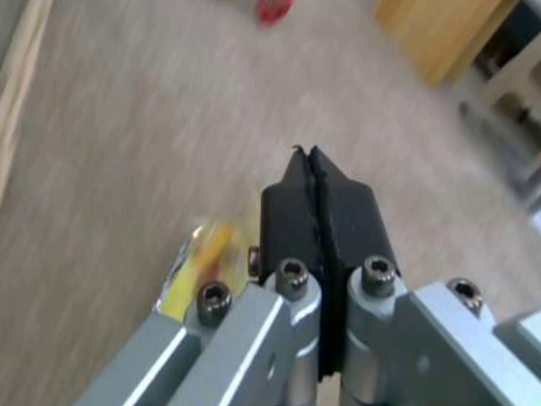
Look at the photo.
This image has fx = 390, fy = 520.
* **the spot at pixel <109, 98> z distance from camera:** 27.7 cm
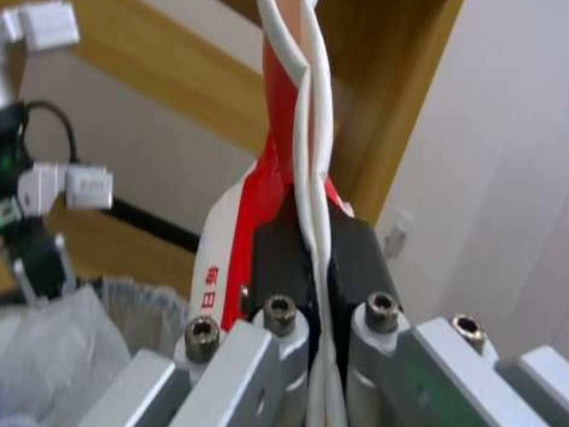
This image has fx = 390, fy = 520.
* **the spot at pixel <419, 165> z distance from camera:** 136.5 cm
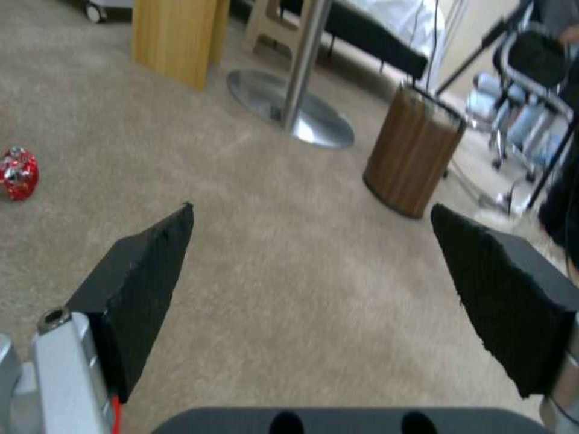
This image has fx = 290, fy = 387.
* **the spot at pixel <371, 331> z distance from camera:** 52.6 cm
